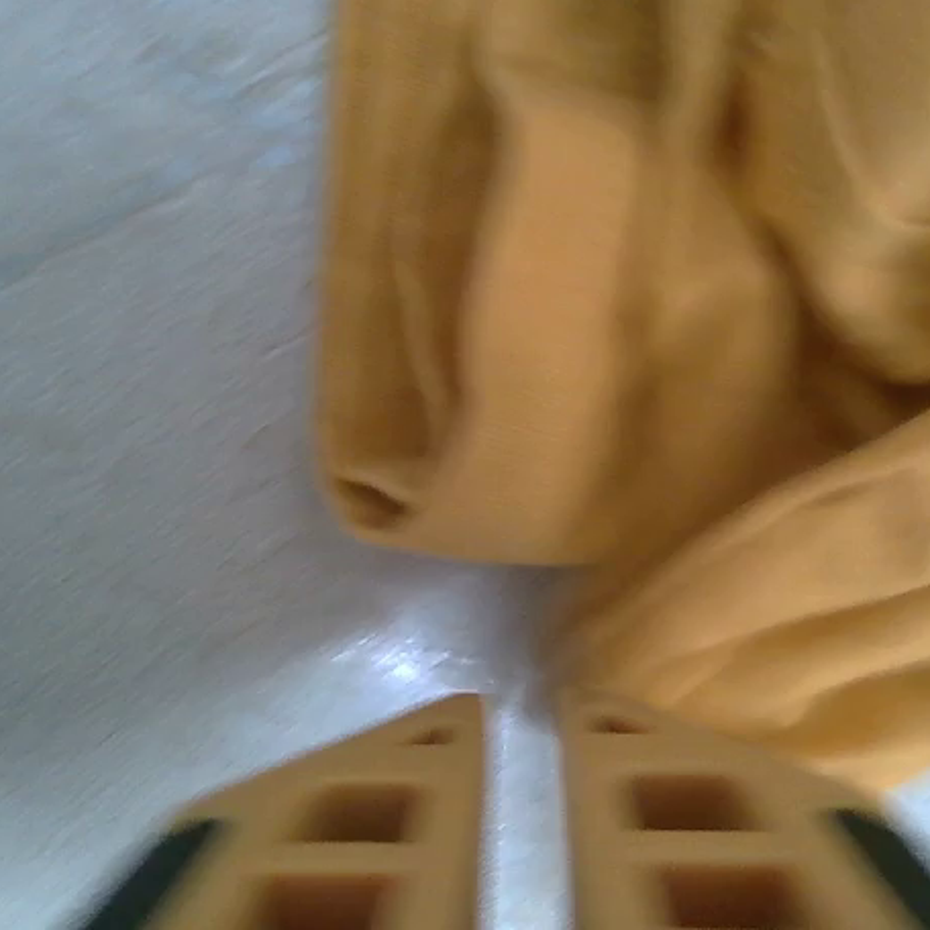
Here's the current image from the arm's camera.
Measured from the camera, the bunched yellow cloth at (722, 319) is 10.6 centimeters away.
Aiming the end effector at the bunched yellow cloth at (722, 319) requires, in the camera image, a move up.
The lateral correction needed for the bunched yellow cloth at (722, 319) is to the right.
